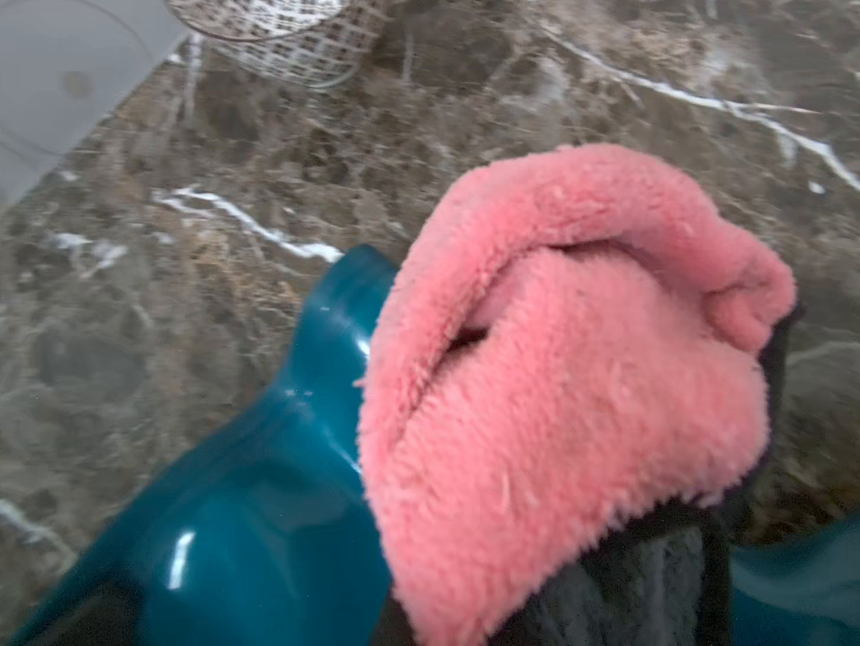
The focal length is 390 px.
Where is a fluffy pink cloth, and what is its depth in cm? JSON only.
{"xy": [529, 436], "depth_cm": 6.4}
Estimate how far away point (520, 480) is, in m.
0.062
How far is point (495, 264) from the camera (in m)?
0.076
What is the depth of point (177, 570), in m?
0.129
